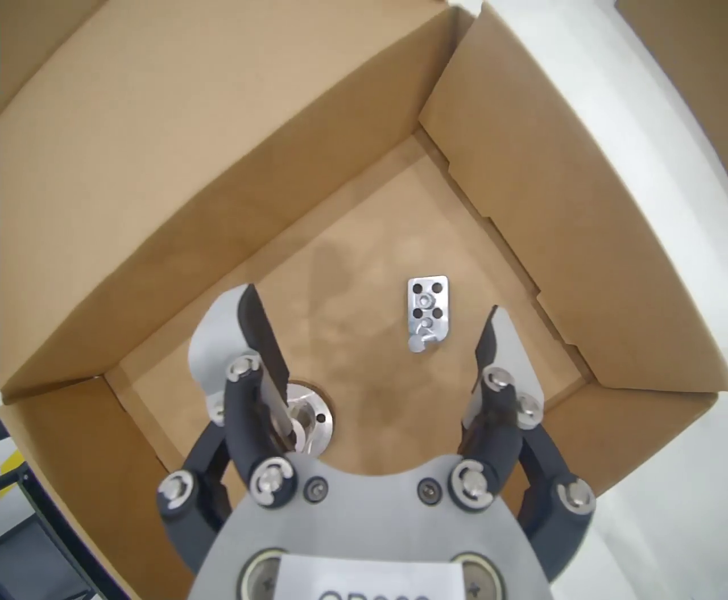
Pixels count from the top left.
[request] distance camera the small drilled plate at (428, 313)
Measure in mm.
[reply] 187
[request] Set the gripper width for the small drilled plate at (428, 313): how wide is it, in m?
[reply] 0.029
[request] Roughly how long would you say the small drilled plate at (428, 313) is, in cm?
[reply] 4.7
